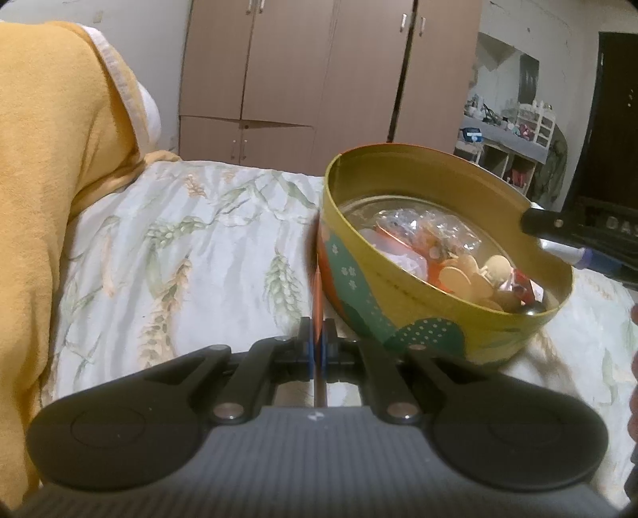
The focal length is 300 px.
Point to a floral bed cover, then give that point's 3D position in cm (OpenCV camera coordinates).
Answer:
(191, 254), at (-11.5, 0.2, 25.6)

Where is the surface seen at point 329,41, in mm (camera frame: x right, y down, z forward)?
(71, -1088, 1244)

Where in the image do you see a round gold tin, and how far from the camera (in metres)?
(399,303), 0.193 metres

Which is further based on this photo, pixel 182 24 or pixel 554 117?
pixel 554 117

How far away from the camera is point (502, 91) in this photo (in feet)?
5.79

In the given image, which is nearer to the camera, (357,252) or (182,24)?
(357,252)

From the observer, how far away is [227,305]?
0.23m

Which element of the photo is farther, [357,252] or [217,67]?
[217,67]

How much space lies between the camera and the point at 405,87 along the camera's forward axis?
1.33 metres

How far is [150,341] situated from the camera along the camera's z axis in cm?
18.4

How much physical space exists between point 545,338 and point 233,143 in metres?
1.69

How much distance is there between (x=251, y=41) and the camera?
49.66 inches

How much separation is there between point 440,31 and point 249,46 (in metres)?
1.02

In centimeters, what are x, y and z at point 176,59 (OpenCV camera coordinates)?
(-78.5, -108.0, 126.5)

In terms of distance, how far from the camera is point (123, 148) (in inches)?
13.16

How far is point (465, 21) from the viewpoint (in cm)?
107.7

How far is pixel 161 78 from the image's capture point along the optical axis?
121.2cm

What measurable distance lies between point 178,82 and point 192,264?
1660 millimetres

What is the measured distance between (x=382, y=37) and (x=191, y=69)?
42.16 inches

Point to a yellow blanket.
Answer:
(48, 179)
